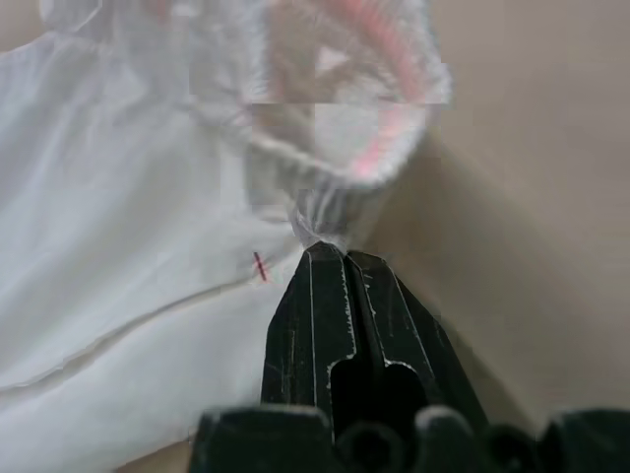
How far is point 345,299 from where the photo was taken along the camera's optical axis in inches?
2.64

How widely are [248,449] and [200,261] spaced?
0.084 m

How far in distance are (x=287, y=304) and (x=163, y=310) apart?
69 millimetres

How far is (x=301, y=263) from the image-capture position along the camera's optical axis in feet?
0.251

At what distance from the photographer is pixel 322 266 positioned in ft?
0.245

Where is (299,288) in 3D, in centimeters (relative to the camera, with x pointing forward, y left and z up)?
(7.0, 0.2, -1.0)

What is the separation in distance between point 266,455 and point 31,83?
0.242m

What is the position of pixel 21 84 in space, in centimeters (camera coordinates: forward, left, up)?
(21.0, 15.8, 8.2)

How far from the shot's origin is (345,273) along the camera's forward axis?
0.242ft

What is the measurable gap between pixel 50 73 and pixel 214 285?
169 millimetres

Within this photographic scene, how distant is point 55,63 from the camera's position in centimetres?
20.3

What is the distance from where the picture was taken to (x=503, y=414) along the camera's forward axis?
0.328 ft

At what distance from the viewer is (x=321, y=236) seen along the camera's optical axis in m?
0.086

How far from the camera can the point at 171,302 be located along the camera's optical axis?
0.400 ft

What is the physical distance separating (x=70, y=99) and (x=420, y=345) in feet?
0.693

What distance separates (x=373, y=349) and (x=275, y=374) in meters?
0.016

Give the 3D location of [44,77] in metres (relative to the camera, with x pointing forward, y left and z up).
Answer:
(0.204, 0.141, 0.083)

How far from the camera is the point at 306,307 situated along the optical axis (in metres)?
0.066
